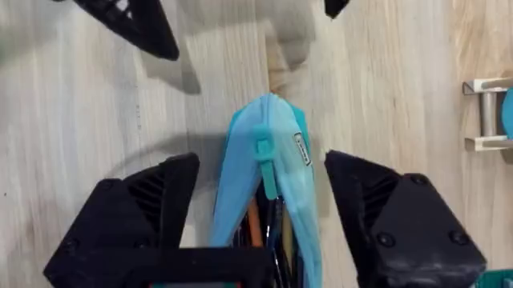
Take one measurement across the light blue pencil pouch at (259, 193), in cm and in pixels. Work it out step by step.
Real size: about 9.3 cm
Opposite edges: (216, 197), (313, 188)
Size in pixels = sqrt((313 - 216)^2 + (197 - 188)^2) = 97 px
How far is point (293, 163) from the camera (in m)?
0.259
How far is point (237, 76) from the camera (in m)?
0.314
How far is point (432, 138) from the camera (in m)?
0.347
